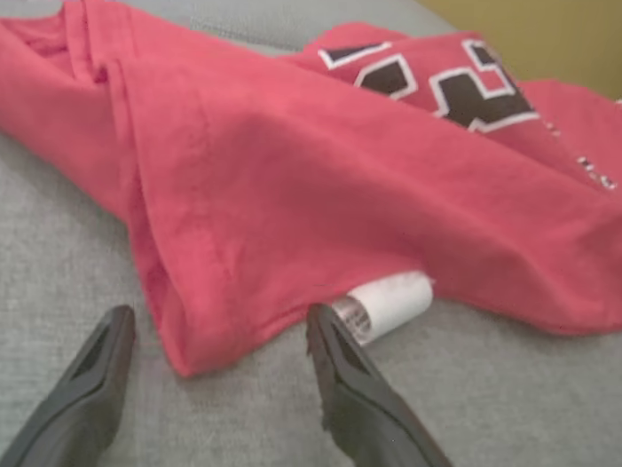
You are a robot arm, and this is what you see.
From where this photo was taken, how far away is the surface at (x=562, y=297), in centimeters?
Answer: Depth: 15.5 cm.
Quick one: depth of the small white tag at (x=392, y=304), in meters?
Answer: Close to 0.123 m.
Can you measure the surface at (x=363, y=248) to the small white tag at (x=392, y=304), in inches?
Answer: Around 0.7 in.
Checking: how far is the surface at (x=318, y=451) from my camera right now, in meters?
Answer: Looks like 0.096 m.
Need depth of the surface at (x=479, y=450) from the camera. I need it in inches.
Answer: Roughly 4.5 in.
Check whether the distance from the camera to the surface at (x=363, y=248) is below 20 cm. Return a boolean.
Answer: True
